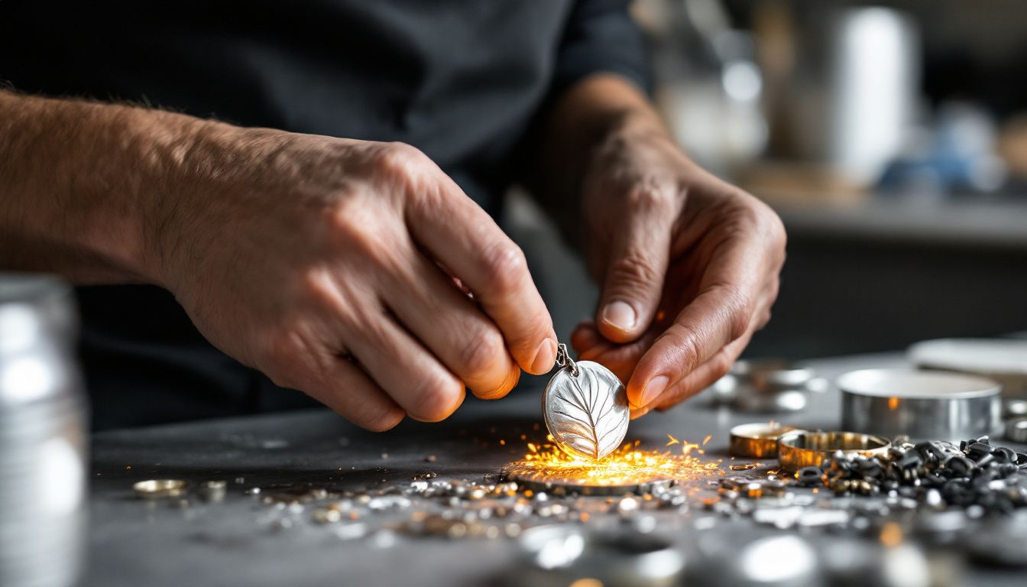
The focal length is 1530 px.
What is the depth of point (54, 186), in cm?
48.7
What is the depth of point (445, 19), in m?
0.642
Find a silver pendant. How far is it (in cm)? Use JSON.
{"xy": [585, 407], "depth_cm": 48.4}
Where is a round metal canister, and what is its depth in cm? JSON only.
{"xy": [919, 404], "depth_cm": 50.9}
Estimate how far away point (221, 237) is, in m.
0.449
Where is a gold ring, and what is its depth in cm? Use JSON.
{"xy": [824, 447], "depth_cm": 49.7}
